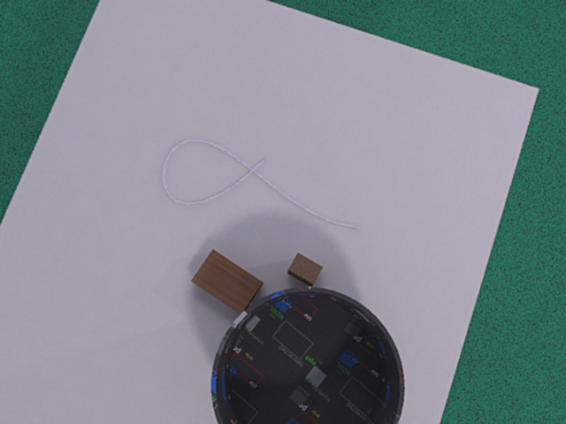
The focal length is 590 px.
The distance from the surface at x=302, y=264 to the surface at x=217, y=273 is 9.9cm.
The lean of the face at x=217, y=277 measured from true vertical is 90 degrees.
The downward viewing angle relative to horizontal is 80 degrees.
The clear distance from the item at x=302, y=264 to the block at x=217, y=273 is 3.0cm.
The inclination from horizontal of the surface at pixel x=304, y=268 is 0 degrees.
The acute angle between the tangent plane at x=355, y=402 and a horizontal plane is 0 degrees.
